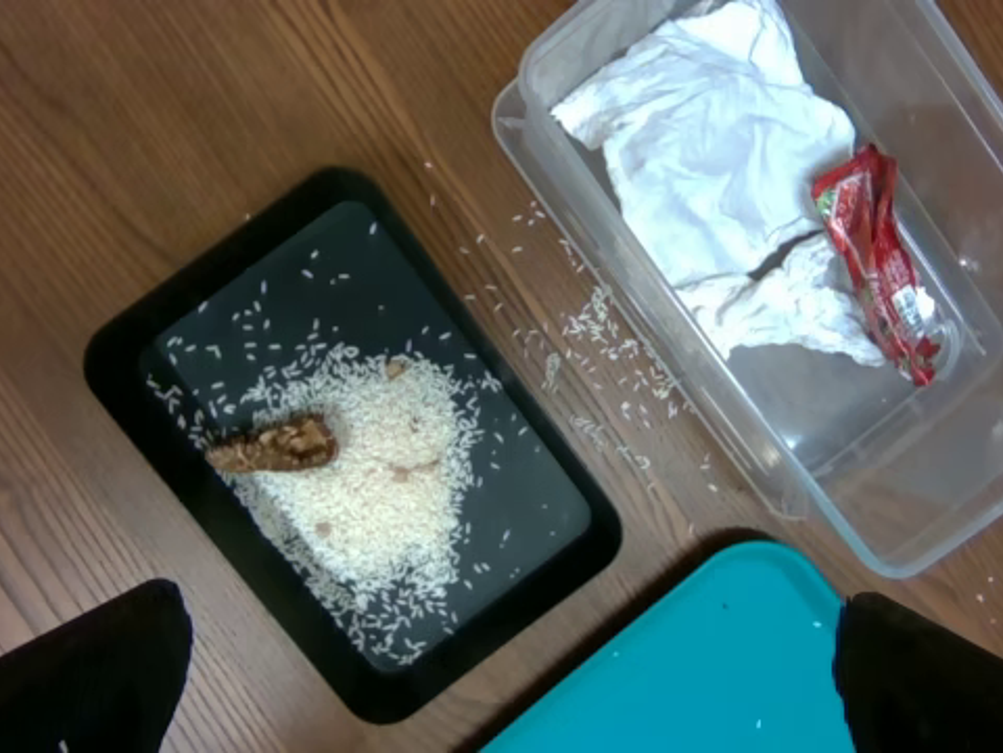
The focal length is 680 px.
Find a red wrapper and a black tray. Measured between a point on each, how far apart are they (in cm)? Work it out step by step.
Red wrapper: at (855, 189), depth ≈ 38.1 cm
Black tray: at (540, 526), depth ≈ 41.6 cm
Offset in the image plane ≈ 26.5 cm
Depth offset = 41.6 − 38.1 = 3.5 cm
Total distance = √(offset in the image plane² + depth offset²) = √(26.5² + 3.5²) = 26.7 cm
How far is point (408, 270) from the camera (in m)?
0.400
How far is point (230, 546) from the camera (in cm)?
39.6
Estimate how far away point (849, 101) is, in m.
0.415
